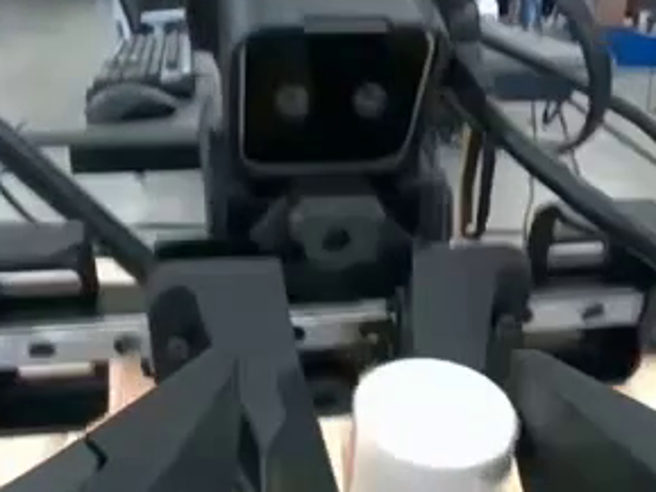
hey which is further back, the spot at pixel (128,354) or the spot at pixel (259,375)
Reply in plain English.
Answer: That's the spot at pixel (128,354).
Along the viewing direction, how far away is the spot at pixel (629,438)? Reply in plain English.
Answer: I'd say 0.076 m.
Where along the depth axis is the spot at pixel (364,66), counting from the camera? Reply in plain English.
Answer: Maybe 0.169 m.
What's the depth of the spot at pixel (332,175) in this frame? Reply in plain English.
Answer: Its depth is about 0.192 m.
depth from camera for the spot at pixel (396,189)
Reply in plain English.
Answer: Around 0.198 m.
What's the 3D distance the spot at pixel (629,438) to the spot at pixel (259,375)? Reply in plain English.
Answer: That's roughly 0.090 m.
